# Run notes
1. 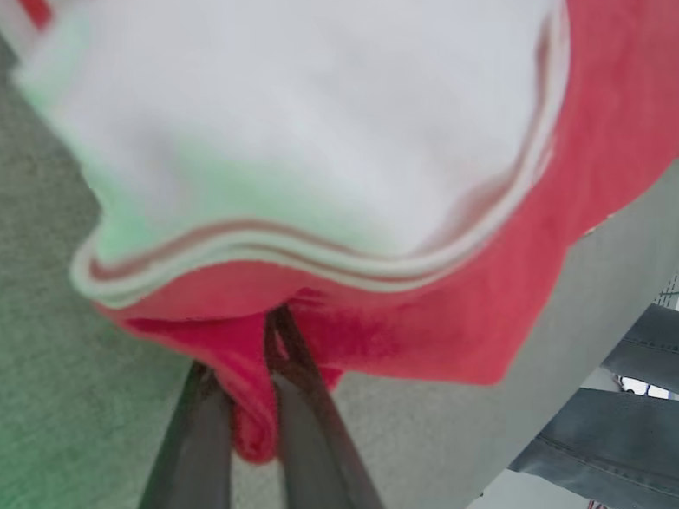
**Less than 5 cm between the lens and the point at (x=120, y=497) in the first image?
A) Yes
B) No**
B

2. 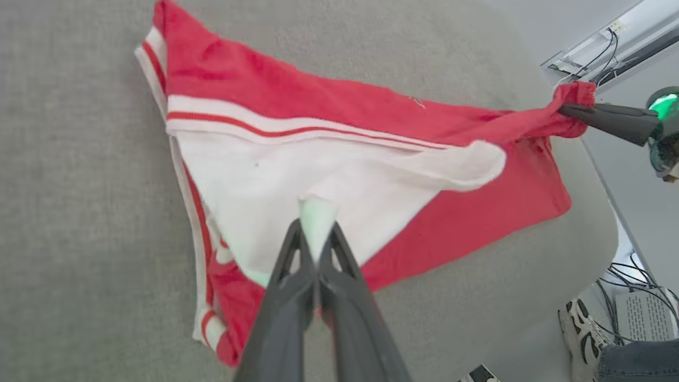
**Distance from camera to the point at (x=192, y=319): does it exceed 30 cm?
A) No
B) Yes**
A

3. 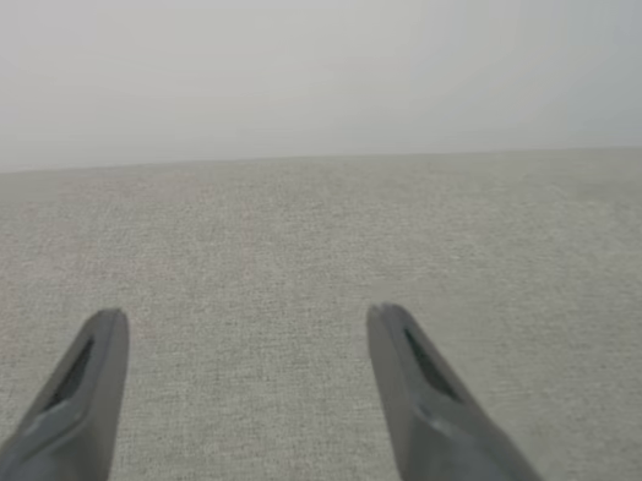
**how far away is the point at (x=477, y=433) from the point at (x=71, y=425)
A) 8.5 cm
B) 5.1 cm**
B

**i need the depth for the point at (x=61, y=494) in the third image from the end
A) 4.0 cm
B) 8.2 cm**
B

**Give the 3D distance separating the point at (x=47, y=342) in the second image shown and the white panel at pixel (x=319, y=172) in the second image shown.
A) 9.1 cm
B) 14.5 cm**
B

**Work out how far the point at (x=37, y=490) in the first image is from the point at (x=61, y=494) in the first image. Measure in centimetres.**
0.5 cm

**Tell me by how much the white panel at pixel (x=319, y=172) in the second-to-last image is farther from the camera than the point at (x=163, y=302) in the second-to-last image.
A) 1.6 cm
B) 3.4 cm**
B

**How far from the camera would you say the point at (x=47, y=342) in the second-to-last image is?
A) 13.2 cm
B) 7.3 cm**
A

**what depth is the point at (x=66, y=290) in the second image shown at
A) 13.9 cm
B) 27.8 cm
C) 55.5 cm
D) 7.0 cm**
A

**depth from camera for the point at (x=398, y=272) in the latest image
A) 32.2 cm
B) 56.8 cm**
A

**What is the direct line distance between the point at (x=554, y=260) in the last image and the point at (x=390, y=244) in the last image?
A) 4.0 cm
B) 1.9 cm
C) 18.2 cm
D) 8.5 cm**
D

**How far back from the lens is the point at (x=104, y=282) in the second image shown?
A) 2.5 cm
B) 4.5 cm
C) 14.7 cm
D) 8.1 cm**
C

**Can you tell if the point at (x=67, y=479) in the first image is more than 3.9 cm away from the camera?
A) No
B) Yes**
B

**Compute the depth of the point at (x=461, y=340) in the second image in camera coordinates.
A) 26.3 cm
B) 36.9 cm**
A

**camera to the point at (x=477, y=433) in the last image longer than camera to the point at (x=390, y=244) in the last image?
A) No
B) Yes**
A

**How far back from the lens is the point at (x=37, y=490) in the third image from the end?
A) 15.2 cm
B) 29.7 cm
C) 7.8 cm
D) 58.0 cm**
C

